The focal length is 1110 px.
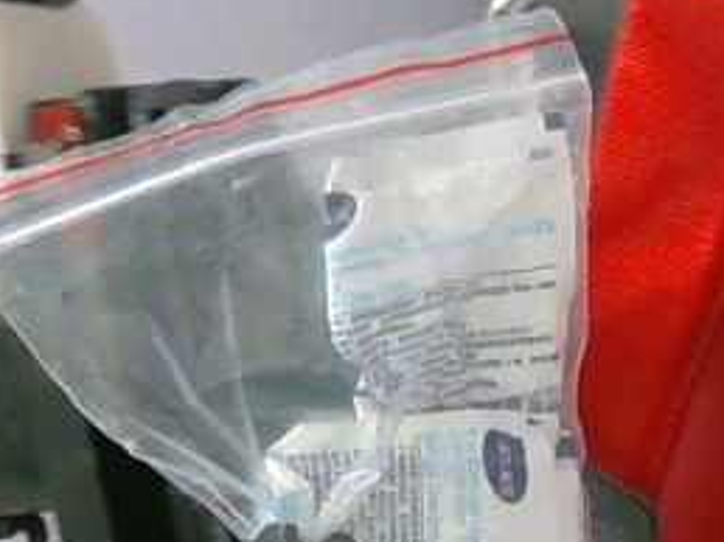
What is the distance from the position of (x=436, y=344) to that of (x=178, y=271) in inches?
1.51

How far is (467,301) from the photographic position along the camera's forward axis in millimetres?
148

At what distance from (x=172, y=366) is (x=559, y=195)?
59 mm

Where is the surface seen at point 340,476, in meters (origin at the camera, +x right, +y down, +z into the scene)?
(-0.003, 0.028, 0.151)

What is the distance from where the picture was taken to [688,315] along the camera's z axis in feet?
0.62

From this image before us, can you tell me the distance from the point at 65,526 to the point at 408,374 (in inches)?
2.89

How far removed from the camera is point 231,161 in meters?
0.15

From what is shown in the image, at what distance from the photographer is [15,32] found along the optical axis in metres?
0.18

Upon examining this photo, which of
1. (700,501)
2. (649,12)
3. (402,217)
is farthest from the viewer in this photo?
(700,501)

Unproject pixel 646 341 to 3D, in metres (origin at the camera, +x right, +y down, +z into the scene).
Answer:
(0.050, 0.013, 0.194)

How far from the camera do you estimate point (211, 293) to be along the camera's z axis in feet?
0.52

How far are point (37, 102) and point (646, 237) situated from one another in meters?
0.10

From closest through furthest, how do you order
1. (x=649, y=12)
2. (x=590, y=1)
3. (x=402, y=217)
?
(x=402, y=217) < (x=649, y=12) < (x=590, y=1)

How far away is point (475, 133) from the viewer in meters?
0.15

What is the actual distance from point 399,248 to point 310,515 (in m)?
0.04

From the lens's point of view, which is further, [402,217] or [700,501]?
[700,501]

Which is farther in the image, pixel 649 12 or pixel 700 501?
pixel 700 501

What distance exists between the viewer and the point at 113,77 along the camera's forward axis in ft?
0.69

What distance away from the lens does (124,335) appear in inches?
6.32

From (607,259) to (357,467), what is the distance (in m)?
0.07

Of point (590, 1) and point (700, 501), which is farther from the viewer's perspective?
point (590, 1)

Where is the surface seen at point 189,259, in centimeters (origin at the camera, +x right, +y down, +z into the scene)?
(-2.4, -0.1, 15.7)

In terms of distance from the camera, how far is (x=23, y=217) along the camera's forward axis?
0.514 ft
